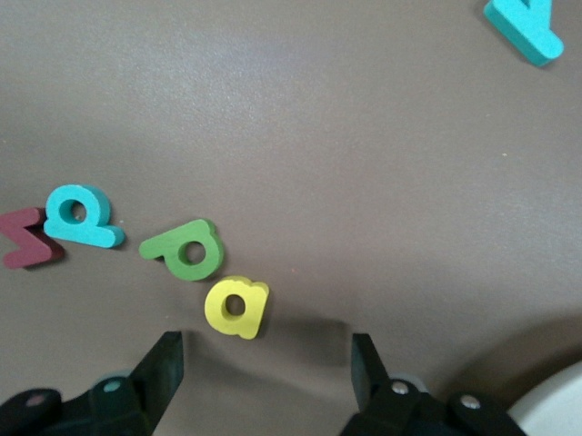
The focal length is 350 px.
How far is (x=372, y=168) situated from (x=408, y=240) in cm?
3.5

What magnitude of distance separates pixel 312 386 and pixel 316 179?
0.309 feet

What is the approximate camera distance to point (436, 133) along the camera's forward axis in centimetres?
15.1

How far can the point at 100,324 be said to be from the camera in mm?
160

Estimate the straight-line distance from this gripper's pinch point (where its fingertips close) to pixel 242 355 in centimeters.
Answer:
1.3

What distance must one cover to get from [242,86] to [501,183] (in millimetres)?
120

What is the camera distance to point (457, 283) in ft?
0.509

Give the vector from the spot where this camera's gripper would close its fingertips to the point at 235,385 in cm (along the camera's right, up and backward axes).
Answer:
(-1.6, -1.7, 0.3)

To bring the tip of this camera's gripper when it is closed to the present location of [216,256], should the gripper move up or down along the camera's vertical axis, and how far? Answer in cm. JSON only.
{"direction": "up", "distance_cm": 4.4}

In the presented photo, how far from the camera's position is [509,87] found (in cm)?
14.9

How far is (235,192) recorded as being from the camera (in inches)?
6.09

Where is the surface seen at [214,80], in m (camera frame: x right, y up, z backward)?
(-0.034, 0.060, -0.152)

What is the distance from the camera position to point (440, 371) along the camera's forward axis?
158mm

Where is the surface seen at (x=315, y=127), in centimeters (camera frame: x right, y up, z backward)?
(0.9, 4.0, -15.2)

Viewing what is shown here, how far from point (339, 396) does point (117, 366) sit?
0.339ft

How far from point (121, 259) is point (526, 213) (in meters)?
0.181

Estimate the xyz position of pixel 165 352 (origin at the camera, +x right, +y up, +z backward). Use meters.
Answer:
(-0.049, -0.051, -0.134)

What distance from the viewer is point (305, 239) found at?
0.156m

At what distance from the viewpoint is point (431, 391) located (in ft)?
0.520

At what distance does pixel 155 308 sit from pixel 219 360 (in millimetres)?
38

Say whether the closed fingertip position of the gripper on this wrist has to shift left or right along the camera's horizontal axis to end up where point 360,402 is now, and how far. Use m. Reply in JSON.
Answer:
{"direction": "right", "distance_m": 0.036}

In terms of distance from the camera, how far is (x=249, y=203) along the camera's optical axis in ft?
0.509
